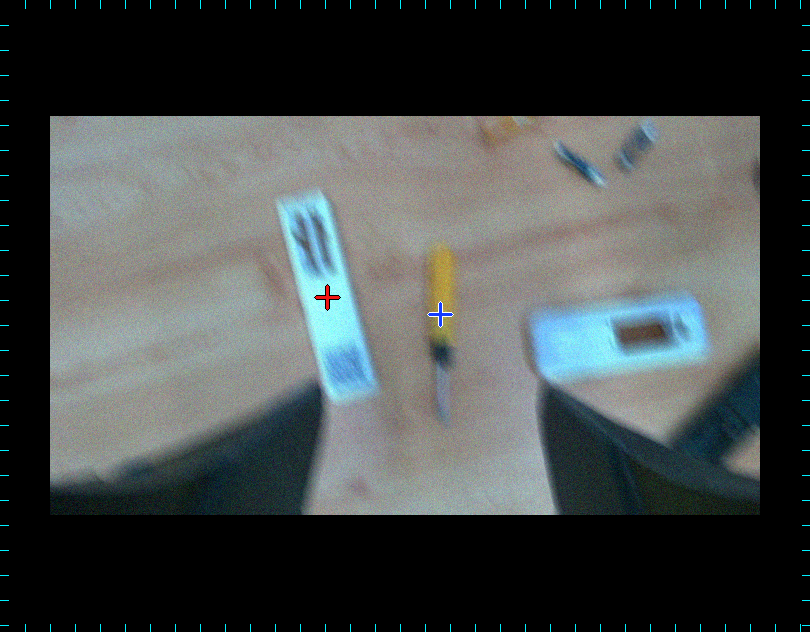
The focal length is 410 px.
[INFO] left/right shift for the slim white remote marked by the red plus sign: left 0.076 m
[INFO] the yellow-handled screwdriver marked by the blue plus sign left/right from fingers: right 0.005 m
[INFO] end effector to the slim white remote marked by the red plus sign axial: 0.129 m
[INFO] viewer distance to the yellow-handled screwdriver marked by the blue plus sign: 0.306 m
